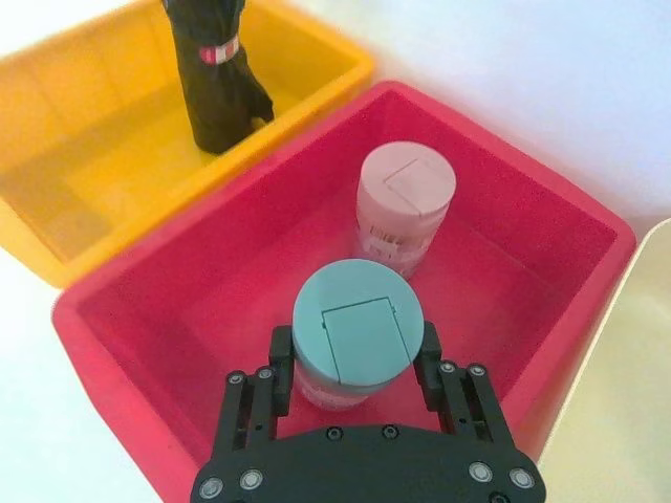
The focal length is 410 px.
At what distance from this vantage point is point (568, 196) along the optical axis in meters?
0.228

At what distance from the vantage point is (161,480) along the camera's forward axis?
14.5cm

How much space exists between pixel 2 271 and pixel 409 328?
0.860 feet

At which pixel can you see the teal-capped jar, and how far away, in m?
[356,330], 0.149 m

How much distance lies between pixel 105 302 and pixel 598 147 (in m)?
0.284

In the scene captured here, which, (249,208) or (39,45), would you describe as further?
(39,45)

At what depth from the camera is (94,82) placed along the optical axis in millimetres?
310

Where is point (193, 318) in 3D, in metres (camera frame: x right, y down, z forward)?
(-0.087, 0.040, 0.248)

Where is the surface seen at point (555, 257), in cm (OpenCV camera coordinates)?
(13.4, 0.4, 25.2)

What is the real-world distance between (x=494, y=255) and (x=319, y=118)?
0.147m

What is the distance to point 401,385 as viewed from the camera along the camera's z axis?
0.769 ft

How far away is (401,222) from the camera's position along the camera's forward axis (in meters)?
0.203

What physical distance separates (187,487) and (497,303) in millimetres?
200

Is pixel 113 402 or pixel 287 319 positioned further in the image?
pixel 287 319

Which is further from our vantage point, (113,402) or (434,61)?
(434,61)

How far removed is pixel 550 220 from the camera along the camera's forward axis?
24.1 centimetres

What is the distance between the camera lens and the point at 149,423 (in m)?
0.155

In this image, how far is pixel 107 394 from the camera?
0.525ft
